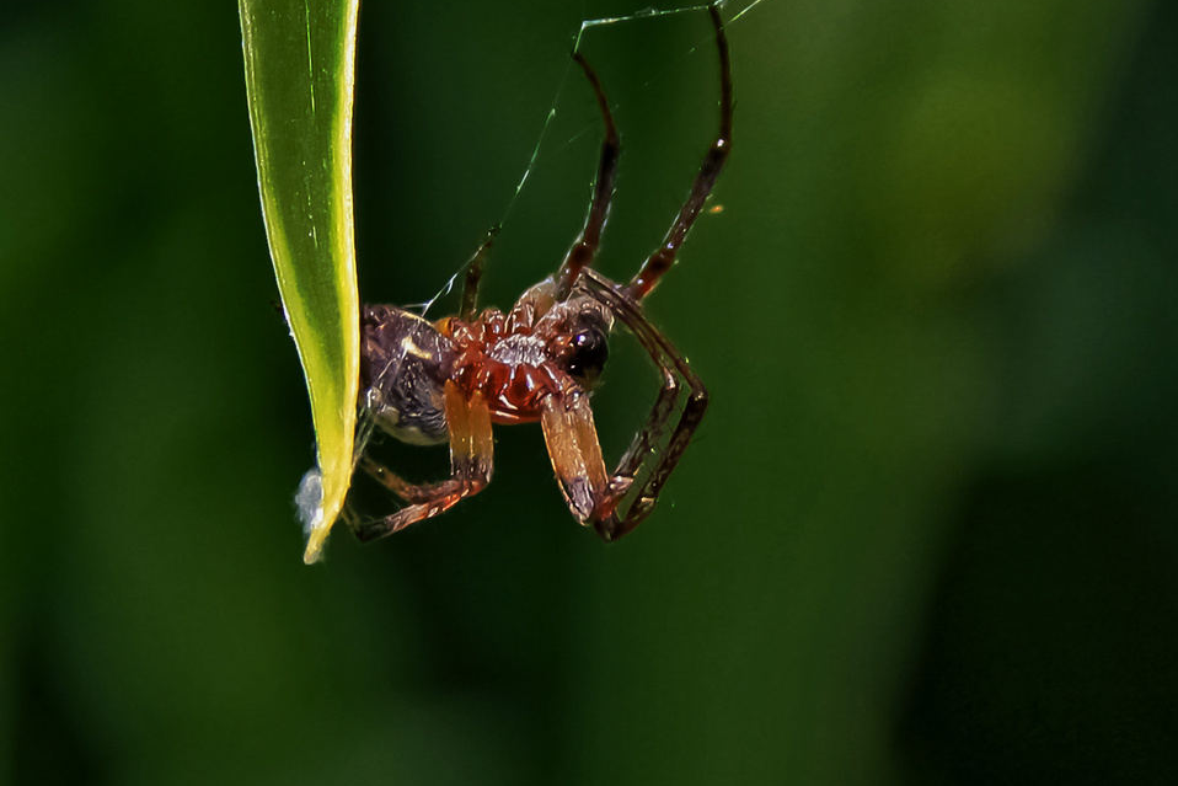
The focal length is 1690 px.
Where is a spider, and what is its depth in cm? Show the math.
Location: (539, 367)
Edges: (371, 539), (732, 76)
Apparent span = √((732 - 371)² + (539 - 76)²) = 587 px
True span ≈ 1.5 cm
Depth = focal length × true span / apparent span = 1690 × 1.5 / 587 = 4.3 cm
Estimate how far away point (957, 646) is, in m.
0.052
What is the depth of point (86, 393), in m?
0.044
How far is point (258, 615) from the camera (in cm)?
4.5
